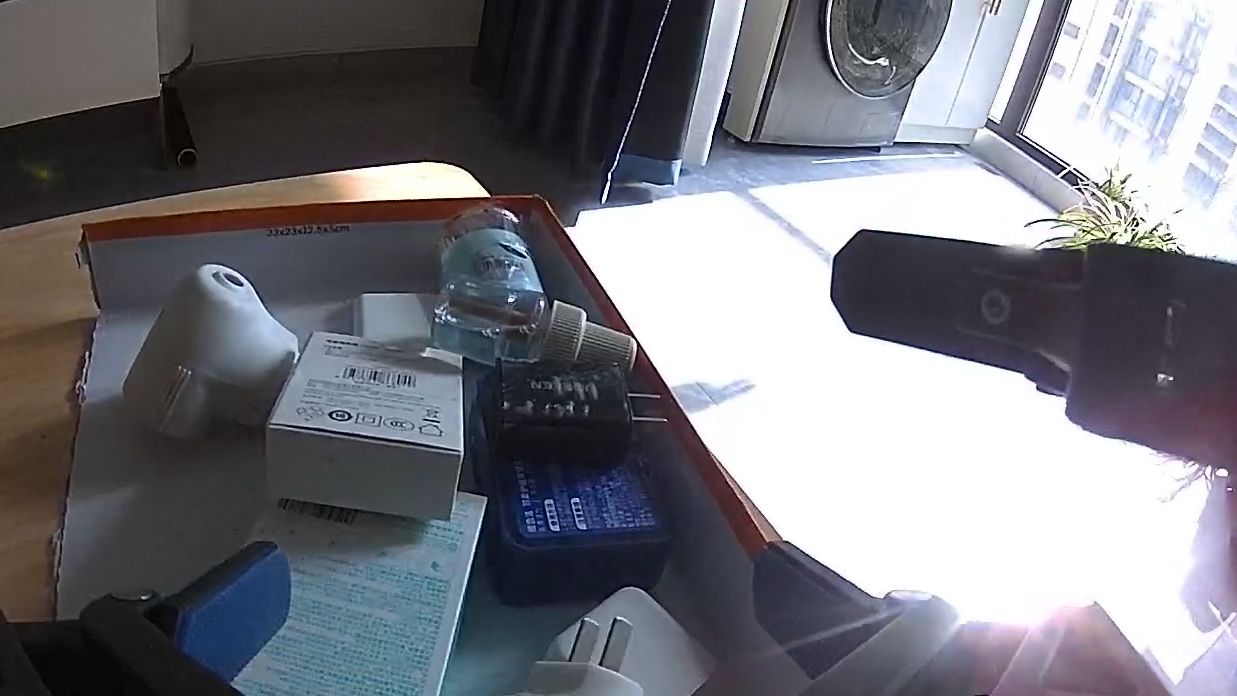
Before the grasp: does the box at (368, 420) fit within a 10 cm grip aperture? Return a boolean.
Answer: True
